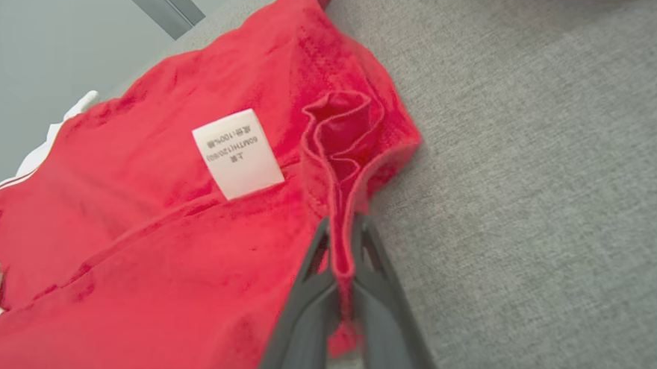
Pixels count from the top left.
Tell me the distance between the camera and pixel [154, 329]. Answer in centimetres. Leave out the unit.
15.5
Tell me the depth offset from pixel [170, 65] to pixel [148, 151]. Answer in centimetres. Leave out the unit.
-3.7
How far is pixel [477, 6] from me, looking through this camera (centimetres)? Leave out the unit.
16.7
